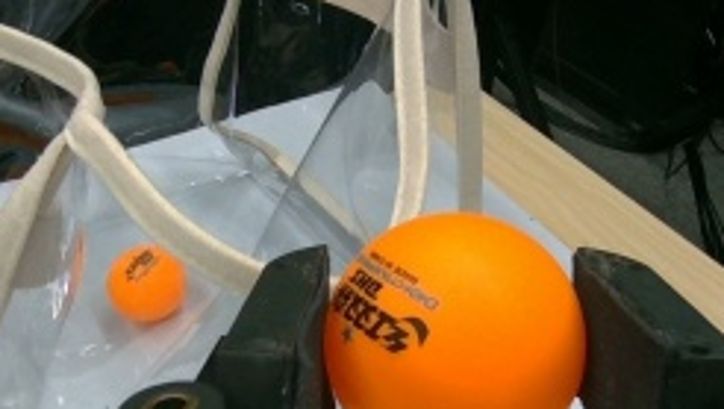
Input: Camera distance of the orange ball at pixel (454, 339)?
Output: 8.3 cm.
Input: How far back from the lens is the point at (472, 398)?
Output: 8.1 cm.
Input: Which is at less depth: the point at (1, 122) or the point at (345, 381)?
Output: The point at (345, 381).
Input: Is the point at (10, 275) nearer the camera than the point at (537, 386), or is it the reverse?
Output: The point at (537, 386).
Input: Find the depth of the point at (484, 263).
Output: 8.9 cm.
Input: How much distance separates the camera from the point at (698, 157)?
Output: 151.5 cm.
